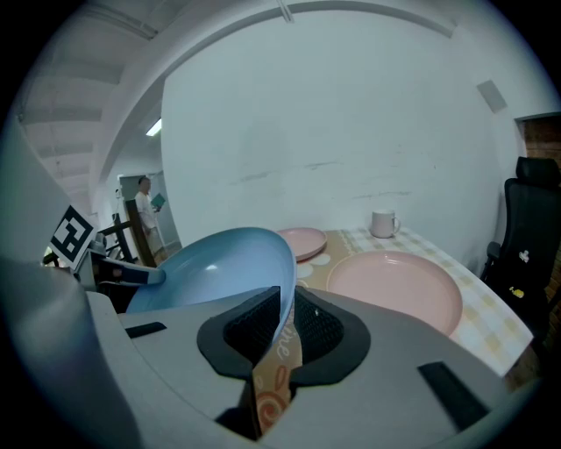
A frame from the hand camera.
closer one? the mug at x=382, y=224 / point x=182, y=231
It looks like the mug at x=382, y=224 is nearer.
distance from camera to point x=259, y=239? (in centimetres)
It's about 20.2 cm away.
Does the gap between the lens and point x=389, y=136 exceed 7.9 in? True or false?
True
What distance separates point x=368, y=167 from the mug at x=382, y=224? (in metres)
About 0.242 m apart.
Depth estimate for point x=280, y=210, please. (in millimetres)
Depth: 604 mm.
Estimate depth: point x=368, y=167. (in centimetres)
It's 47.0 cm away.
